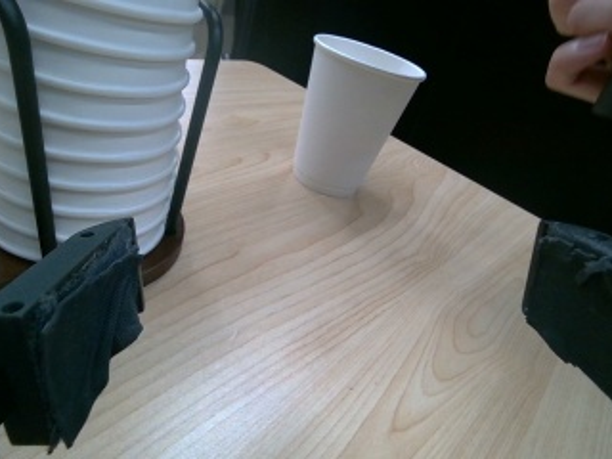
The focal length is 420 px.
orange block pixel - not in this picture
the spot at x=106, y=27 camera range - 140 millimetres
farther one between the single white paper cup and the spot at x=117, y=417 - the single white paper cup
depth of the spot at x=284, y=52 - 1520 millimetres
